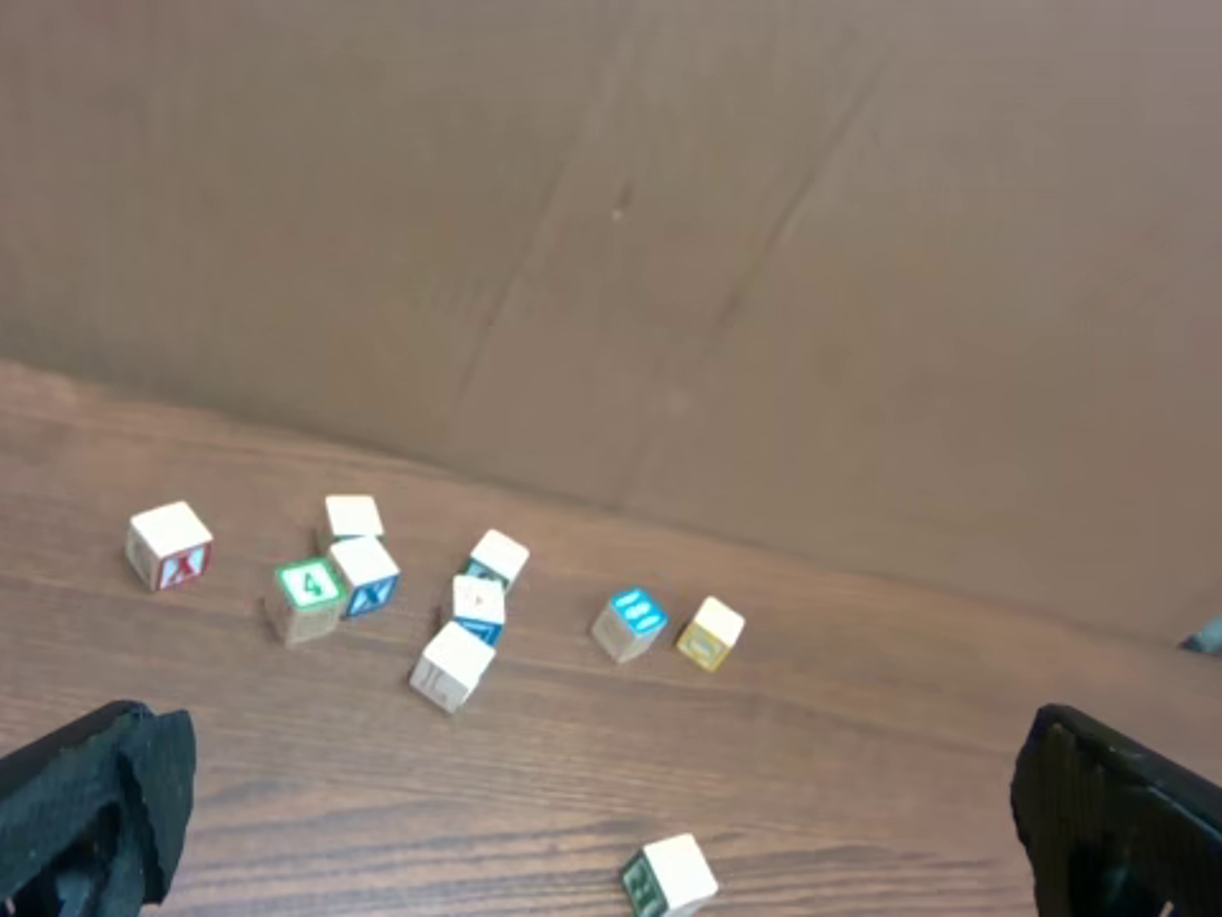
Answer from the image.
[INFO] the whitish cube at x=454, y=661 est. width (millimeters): 34
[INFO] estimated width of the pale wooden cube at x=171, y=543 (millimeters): 43
